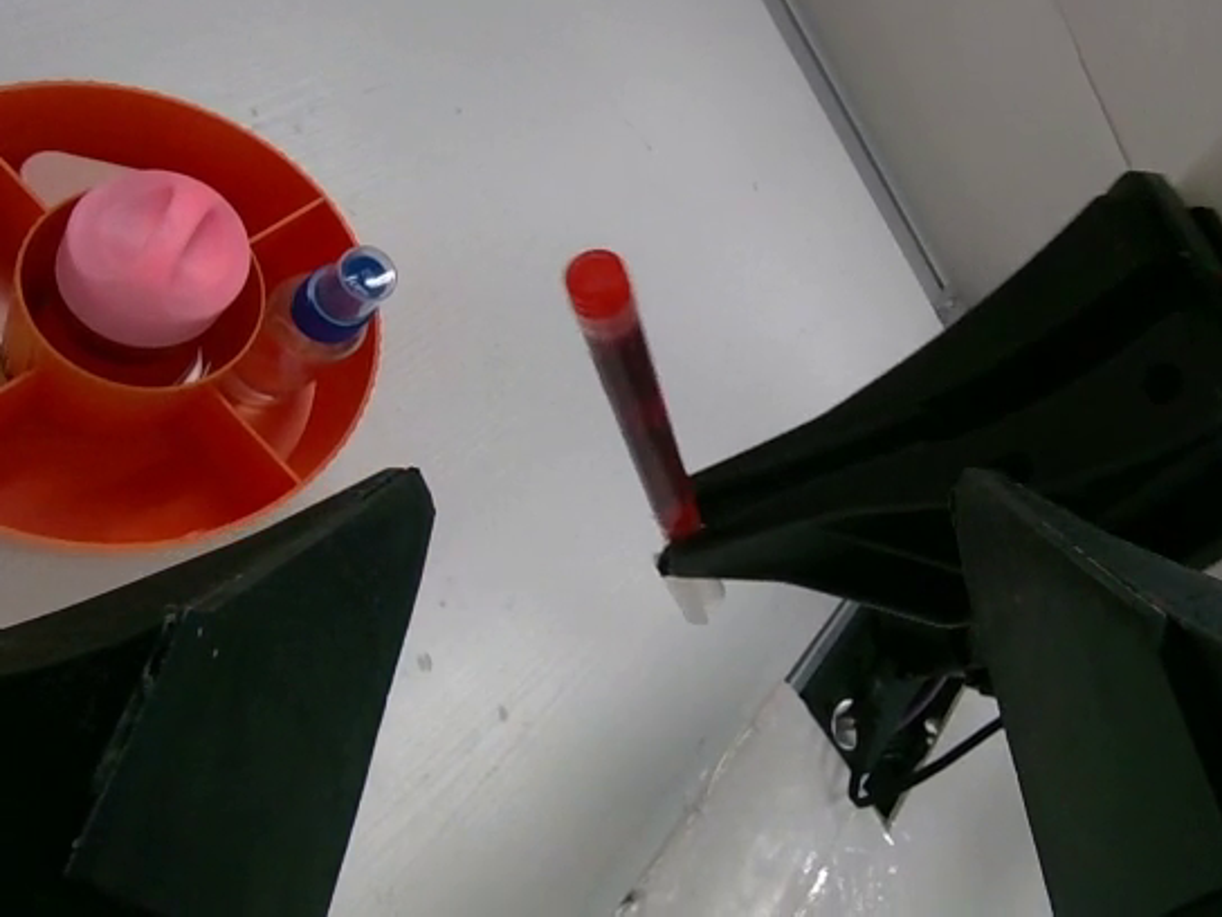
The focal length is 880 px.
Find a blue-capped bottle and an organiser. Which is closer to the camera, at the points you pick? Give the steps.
Blue-capped bottle: pixel (322, 311), depth ≈ 26.4 cm
Organiser: pixel (113, 466), depth ≈ 31.0 cm
Compare the depths: 26.4 < 31.0
Answer: blue-capped bottle
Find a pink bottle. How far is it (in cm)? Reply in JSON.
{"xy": [151, 264], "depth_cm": 21.7}
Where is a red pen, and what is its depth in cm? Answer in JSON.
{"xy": [600, 297], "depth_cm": 12.6}
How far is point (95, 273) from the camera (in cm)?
21.4
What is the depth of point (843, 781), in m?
0.538
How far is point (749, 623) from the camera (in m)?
0.518
